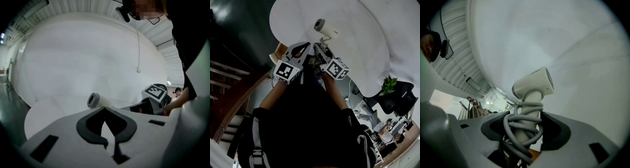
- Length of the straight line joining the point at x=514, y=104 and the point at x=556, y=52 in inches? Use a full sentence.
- Measured point to point, the point at x=514, y=104 and the point at x=556, y=52 are 157.6 inches apart.
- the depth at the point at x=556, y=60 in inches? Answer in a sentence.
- The camera's distance to the point at x=556, y=60 comes out to 16.9 inches.
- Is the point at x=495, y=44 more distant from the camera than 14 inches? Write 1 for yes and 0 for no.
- 1
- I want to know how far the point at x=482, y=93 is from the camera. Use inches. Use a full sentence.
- The estimated depth of the point at x=482, y=93 from the camera is 117.2 inches.
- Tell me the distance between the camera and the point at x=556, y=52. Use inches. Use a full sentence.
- The range from the camera to the point at x=556, y=52 is 15.0 inches.
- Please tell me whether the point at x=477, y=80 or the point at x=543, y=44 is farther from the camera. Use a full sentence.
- Checking the point at x=477, y=80 against the point at x=543, y=44, the farther from the camera turns out to be the point at x=477, y=80.
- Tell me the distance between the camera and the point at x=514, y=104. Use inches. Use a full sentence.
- The distance from the camera to the point at x=514, y=104 is 147.8 inches.
